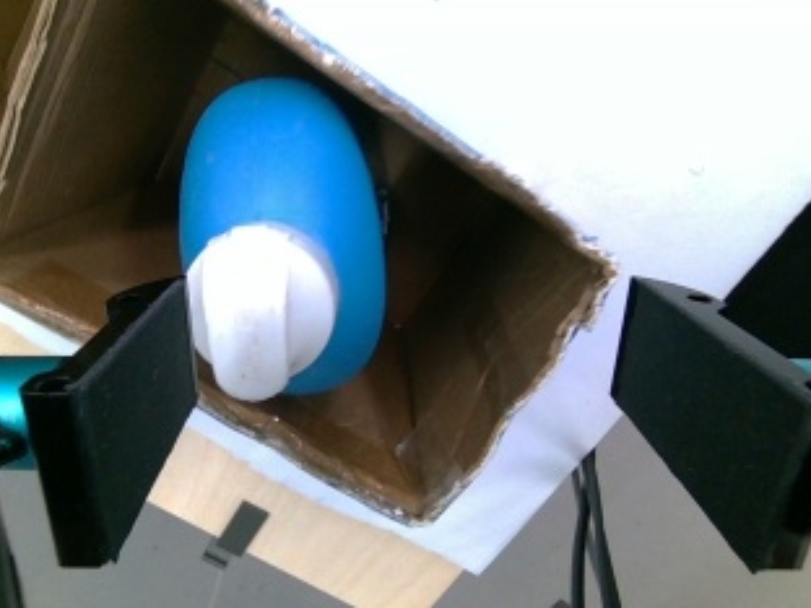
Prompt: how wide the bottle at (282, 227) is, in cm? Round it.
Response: Roughly 5 cm.

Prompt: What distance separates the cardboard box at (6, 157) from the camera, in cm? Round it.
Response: Estimated at 14 cm.

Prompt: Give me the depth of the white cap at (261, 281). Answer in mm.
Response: Close to 109 mm.

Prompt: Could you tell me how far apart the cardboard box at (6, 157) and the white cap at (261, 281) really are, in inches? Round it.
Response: Around 3 in.

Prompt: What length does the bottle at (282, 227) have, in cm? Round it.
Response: Estimated 8 cm.

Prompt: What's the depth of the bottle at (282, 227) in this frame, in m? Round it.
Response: Roughly 0.12 m from the viewpoint.

